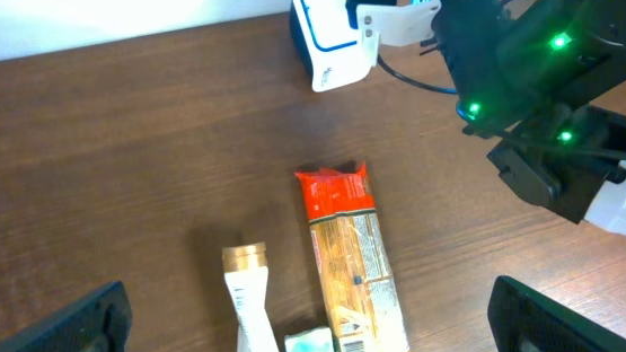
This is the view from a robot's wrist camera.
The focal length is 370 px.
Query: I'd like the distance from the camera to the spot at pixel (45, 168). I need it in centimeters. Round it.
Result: Roughly 44 cm from the viewpoint.
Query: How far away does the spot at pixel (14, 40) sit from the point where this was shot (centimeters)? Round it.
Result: Estimated at 45 cm.
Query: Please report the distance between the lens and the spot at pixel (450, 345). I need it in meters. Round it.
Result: Its depth is about 0.45 m.
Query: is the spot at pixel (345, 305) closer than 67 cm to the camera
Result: yes
